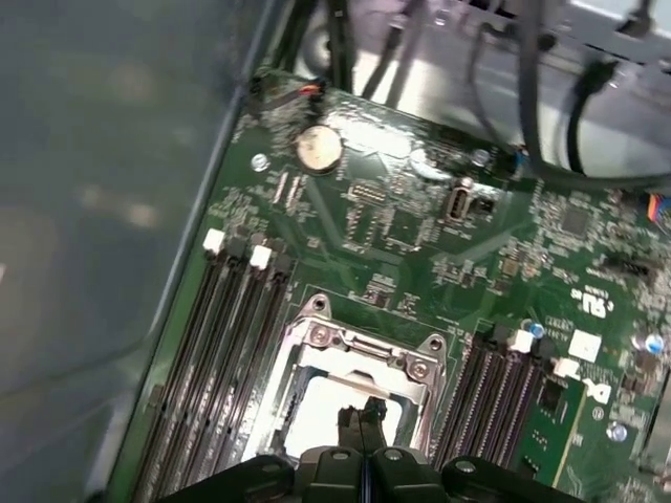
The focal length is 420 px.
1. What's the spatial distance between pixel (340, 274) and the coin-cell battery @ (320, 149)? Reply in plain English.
Pixel (340, 274) and the coin-cell battery @ (320, 149) sit about 5.7 cm from each other.
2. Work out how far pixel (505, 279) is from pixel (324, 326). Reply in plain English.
Between pixel (505, 279) and pixel (324, 326), the distance is 8.7 cm.
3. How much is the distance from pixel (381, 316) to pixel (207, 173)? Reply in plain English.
Measured in 3D, the distance from pixel (381, 316) to pixel (207, 173) is 10.2 cm.
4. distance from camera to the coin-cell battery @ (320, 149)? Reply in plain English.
The z-distance from the camera to the coin-cell battery @ (320, 149) is 18.6 cm.
